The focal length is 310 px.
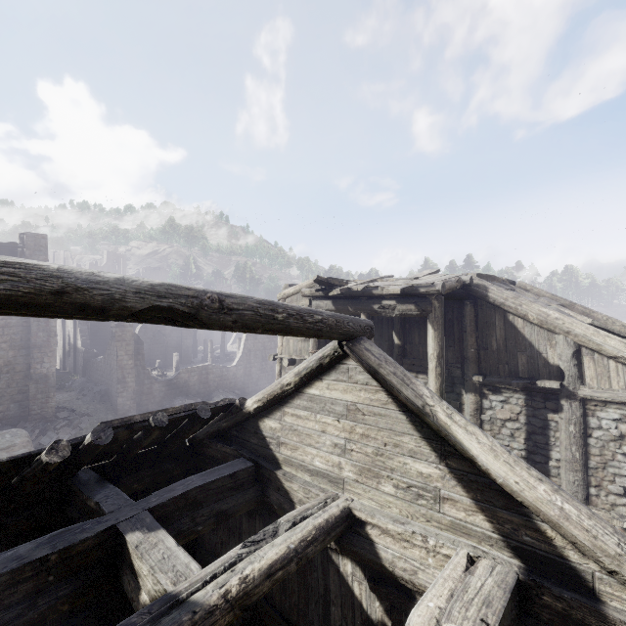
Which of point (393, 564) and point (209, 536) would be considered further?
point (209, 536)

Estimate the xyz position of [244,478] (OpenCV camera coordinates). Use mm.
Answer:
(-1279, 3075, 5805)

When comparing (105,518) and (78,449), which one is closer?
(105,518)

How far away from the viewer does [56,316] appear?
2.49 m

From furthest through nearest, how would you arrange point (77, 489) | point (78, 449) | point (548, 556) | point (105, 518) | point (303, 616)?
point (303, 616), point (77, 489), point (78, 449), point (105, 518), point (548, 556)

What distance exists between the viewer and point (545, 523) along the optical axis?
3.41m

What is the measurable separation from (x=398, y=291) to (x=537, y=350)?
432cm

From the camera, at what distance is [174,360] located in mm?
30094

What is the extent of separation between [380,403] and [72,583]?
450 cm

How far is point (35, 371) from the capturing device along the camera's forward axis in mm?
20062

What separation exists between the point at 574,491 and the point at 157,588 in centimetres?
942

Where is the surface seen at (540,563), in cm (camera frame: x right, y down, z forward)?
(247, 273, 340)

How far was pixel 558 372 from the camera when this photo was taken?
826 centimetres

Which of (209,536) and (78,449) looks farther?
(209,536)

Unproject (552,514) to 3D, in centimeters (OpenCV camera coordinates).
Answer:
(247, 208, 324)

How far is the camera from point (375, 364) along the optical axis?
479cm

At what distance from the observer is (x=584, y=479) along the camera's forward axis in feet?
25.3

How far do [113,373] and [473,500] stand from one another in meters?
26.9

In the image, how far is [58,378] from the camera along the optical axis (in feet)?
105

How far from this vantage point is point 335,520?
443 cm

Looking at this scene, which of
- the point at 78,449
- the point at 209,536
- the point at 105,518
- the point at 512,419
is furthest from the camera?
the point at 512,419

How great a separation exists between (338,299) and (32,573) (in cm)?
897

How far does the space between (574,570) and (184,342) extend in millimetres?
38708
